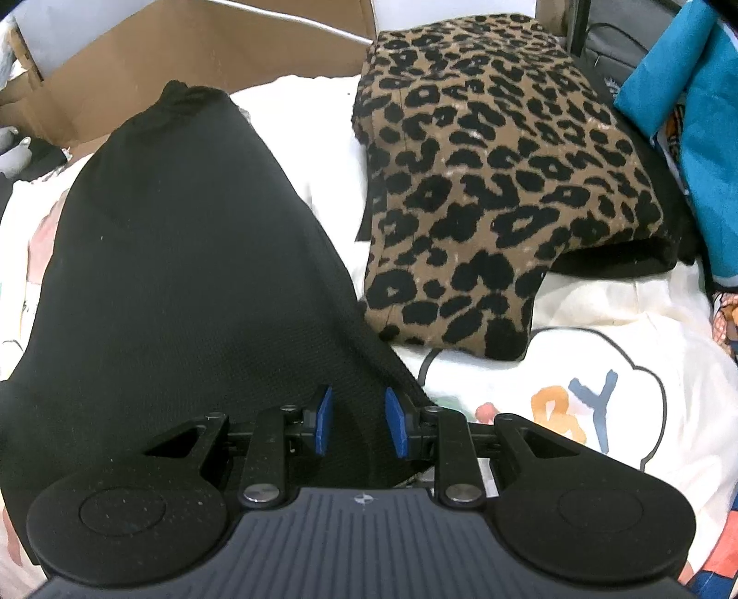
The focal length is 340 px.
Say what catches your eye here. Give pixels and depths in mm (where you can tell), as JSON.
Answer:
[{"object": "folded garment", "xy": [175, 277]}, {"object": "white printed sheet", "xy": [599, 331], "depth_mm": 172}, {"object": "leopard-print garment", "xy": [497, 184], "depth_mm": 169}]

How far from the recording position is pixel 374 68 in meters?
0.213

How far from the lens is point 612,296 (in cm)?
17.7

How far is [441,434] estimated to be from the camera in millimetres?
81

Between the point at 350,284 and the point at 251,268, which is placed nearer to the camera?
the point at 350,284

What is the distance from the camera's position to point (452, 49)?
0.683ft

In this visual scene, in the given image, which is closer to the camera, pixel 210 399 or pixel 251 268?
pixel 210 399

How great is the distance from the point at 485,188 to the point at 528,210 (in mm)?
27

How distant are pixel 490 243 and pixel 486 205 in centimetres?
2.2

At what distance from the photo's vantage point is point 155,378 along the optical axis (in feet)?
0.581

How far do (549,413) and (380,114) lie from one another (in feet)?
0.668

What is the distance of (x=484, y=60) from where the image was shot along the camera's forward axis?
0.652 ft

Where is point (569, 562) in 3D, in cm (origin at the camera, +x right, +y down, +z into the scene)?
(3.2, 3.9, 3.5)

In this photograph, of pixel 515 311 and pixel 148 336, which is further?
pixel 148 336

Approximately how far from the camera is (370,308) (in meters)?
0.178

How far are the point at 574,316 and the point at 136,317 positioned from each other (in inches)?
11.32

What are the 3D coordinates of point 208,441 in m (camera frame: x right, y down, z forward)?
(-0.038, 0.031, 0.073)

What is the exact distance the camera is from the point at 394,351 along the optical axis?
0.548 ft
